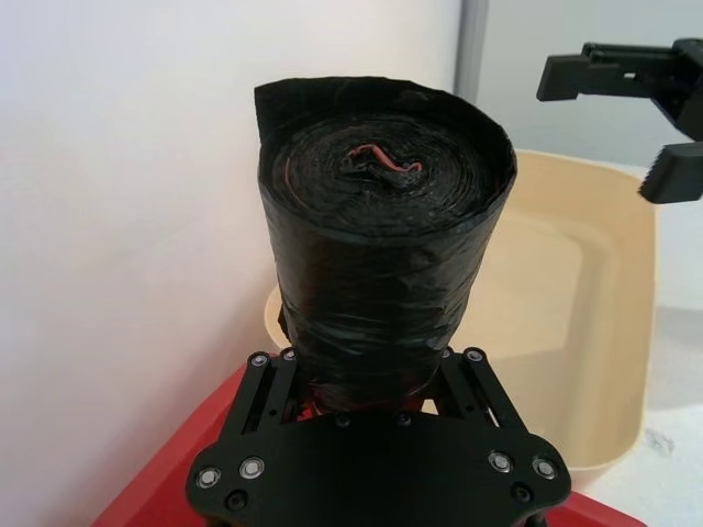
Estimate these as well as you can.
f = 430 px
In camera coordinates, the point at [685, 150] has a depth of 13 centimetres.
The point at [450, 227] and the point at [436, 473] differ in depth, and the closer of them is the point at [450, 227].
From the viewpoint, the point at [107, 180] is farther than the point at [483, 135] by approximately 12 centimetres.
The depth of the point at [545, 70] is 18 centimetres.
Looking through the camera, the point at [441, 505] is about 9 centimetres away.
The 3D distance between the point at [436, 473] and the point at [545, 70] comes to 17 centimetres.
